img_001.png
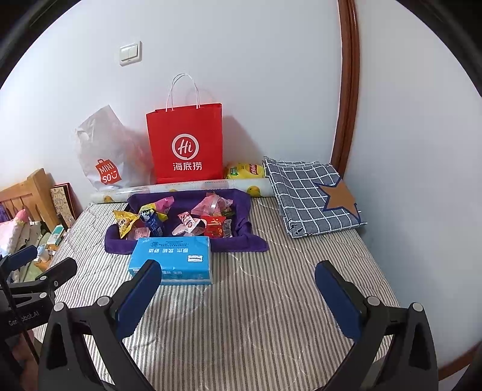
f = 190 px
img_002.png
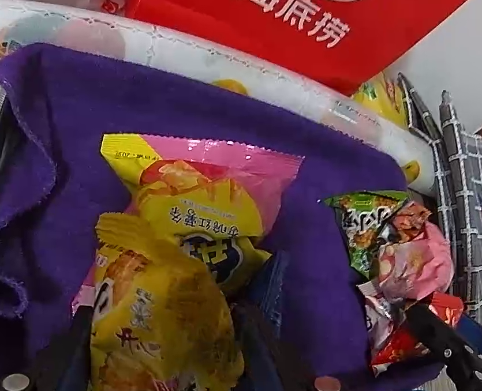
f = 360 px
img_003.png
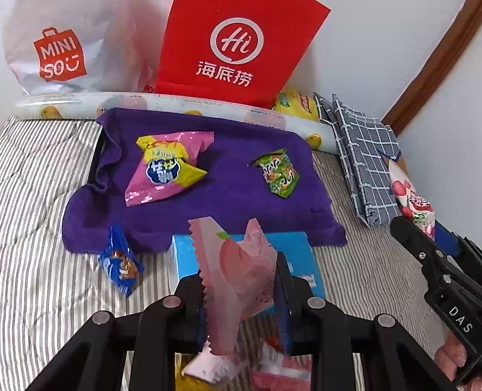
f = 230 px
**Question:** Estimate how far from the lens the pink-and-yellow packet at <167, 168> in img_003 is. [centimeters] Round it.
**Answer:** 26

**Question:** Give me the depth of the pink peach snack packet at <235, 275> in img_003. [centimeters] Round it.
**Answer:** 11

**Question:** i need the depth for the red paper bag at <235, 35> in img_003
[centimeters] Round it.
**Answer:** 30

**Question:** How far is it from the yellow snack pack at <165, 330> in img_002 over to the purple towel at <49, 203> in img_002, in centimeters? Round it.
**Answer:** 11

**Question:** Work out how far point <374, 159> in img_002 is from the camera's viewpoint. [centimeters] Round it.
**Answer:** 32

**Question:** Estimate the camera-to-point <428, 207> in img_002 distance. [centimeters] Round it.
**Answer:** 44

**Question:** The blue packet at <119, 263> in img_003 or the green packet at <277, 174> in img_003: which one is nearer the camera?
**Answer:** blue packet

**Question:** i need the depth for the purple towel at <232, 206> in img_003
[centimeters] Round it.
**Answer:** 32

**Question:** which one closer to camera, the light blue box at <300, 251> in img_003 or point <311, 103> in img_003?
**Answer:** light blue box at <300, 251> in img_003

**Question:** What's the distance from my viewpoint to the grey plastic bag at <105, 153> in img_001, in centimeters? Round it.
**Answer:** 45

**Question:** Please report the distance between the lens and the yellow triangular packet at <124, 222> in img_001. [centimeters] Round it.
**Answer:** 39

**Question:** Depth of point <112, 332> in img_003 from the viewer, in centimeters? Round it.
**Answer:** 6

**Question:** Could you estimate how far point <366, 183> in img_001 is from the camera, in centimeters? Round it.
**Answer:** 54

